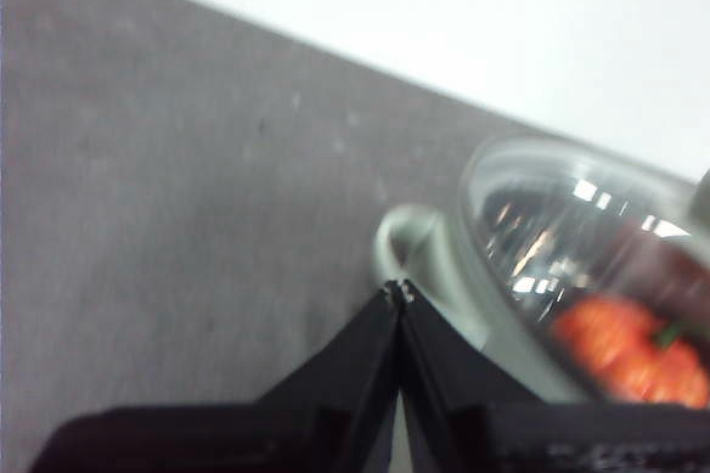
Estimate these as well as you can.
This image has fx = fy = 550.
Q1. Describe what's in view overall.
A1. A pale pot with a clear lid sits on a grey surface at the right, partly cut off by the frame. A ribbed orange-red item that looks like a pumpkin shows through the lid. The gripper's jaws are at the bottom, and the image is blurry.

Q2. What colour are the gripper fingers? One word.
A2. Black

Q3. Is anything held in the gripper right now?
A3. No, the gripper doesn't appear to be holding anything.

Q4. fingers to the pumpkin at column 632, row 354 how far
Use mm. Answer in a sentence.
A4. The straight-line distance between the gripper tips and the pumpkin at column 632, row 354 is 204 millimetres.

